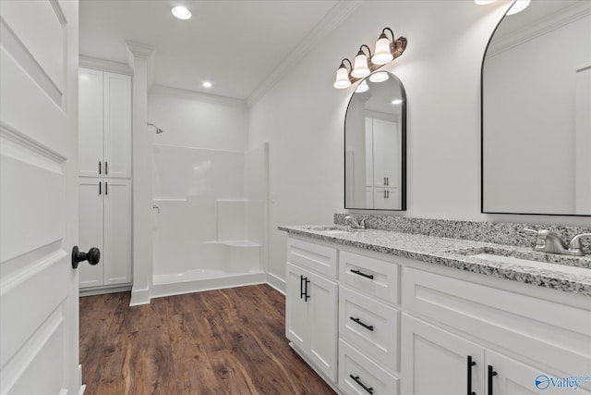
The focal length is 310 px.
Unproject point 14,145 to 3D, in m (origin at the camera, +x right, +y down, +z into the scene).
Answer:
(-0.41, -0.08, 0.45)

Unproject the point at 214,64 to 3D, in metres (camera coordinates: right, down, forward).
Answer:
(-0.92, -1.52, 3.51)

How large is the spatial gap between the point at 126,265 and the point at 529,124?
12.5 feet

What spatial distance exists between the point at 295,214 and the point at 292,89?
54.0 inches

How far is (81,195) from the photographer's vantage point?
10.7 feet

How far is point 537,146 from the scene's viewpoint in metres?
1.31

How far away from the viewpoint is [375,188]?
2178mm

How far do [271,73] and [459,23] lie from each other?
2.46 m

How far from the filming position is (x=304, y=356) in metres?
2.02

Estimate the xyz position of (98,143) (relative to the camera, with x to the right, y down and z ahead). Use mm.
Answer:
(-2154, -585, 3350)

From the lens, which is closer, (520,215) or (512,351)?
(512,351)

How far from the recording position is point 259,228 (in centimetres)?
408

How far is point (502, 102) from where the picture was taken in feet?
4.66

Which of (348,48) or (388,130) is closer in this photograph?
(388,130)

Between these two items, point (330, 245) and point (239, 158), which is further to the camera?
point (239, 158)

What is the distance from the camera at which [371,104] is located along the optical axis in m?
2.21

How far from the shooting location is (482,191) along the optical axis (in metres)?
1.49

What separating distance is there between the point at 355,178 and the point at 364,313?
1.16 m

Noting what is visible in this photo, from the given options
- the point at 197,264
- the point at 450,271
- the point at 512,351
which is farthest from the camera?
the point at 197,264

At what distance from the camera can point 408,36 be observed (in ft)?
6.33

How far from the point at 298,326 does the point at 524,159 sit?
5.21 ft

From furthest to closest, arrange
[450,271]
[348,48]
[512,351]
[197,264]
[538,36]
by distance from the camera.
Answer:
[197,264] > [348,48] > [538,36] > [450,271] > [512,351]

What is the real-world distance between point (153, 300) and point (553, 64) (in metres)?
3.66
